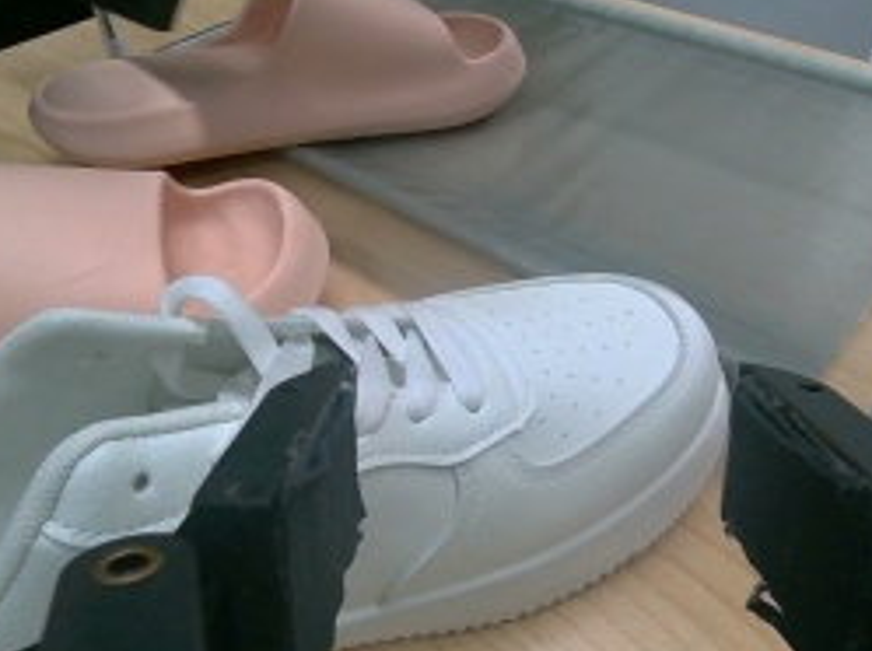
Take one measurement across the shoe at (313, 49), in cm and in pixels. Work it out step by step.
Actual size ≈ 23.7 cm
Opposite edges: (43, 86), (501, 24)
Size in the image = √((501 − 43)² + (86 − 24)²) = 462 px
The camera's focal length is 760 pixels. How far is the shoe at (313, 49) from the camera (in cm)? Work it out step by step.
Distance from the camera = focal length × actual size / size in the image = 760 × 23.7 / 462 = 39.0 cm
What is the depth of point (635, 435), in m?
0.209
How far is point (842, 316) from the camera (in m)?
0.305
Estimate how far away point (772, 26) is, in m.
1.673
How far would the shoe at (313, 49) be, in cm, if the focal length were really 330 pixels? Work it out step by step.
Distance from the camera = focal length × actual size / size in the image = 330 × 23.7 / 462 = 16.9 cm
